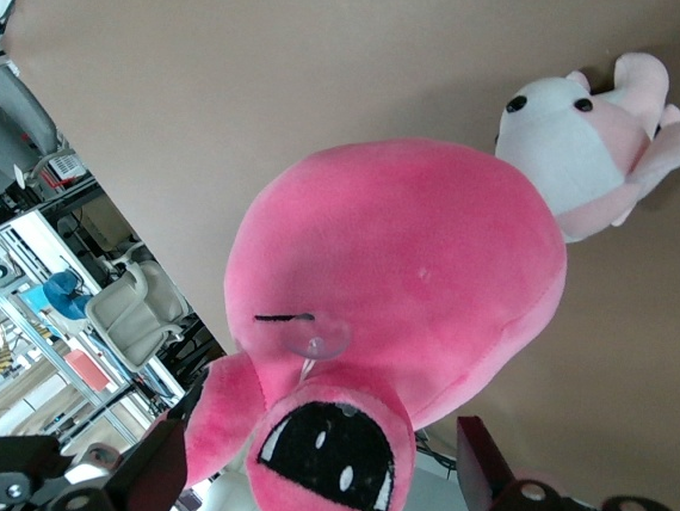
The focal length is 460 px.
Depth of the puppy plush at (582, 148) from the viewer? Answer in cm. 28.7 centimeters, roughly.
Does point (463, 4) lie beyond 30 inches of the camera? no
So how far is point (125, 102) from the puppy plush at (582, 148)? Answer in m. Somewhere around 0.883 meters.
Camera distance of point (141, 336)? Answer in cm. Its depth is about 223.2 centimeters.
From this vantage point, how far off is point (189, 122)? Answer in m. 0.821 meters, roughly.
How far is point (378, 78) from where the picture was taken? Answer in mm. 526 millimeters from the camera.
